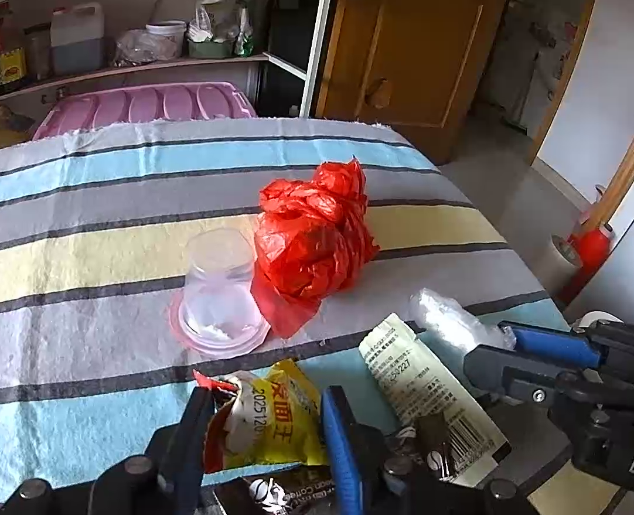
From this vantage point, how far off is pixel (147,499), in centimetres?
About 6.0 cm.
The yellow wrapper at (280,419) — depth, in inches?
The yellow wrapper at (280,419) sits about 4.0 in away.
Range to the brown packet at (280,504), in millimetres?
The brown packet at (280,504) sits about 89 mm away.
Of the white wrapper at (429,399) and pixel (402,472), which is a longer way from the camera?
The white wrapper at (429,399) is farther.
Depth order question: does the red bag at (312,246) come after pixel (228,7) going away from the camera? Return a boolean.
False
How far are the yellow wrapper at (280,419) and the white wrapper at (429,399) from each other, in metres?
Straight line: 0.067 m.
